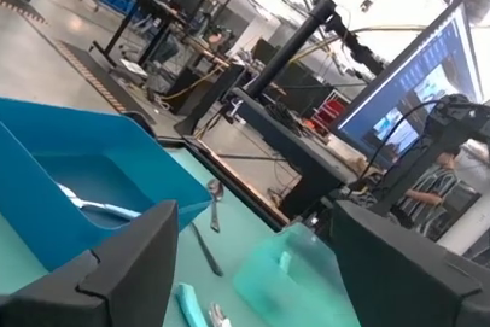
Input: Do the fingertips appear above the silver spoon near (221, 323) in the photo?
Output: Yes
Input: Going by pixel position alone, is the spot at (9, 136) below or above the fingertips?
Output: Above
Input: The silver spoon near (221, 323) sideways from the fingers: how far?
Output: 0.4 inches left
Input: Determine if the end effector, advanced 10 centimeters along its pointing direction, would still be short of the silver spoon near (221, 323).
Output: Yes
